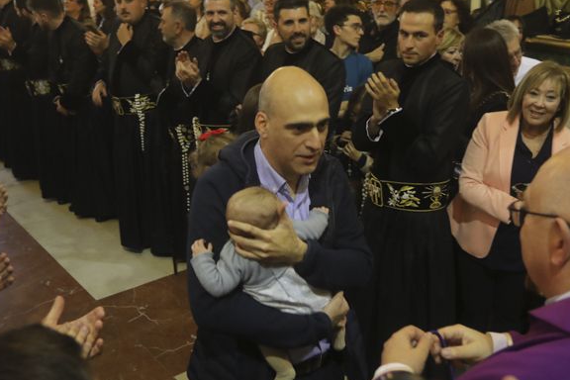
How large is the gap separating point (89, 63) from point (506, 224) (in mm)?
3909

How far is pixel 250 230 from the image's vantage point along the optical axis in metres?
2.00

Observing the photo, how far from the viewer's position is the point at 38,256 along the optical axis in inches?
212

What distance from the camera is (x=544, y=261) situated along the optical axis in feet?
4.64

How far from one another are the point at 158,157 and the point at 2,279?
3.04 metres

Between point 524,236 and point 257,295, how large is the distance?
985mm

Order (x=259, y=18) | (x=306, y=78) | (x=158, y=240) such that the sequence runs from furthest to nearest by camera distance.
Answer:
1. (x=259, y=18)
2. (x=158, y=240)
3. (x=306, y=78)

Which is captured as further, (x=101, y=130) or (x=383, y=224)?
(x=101, y=130)

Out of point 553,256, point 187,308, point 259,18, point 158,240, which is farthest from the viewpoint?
point 259,18

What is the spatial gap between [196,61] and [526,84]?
7.85ft

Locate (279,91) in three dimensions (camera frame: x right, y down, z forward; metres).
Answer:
(-0.02, -0.34, 2.27)

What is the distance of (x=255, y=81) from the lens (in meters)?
4.67

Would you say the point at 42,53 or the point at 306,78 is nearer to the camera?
the point at 306,78

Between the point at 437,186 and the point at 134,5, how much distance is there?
9.68 feet

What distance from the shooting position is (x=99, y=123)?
563 centimetres

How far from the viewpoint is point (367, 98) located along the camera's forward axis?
11.6ft

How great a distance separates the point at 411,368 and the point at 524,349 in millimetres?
265

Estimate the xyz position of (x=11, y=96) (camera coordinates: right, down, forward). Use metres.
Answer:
(-2.94, -1.00, 6.98)

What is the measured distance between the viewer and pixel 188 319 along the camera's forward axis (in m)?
4.34

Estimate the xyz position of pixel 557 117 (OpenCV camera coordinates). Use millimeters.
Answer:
(1371, -363, 3280)

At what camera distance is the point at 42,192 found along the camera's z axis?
670cm

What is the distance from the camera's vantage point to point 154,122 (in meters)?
5.15

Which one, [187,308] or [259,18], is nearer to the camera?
[187,308]
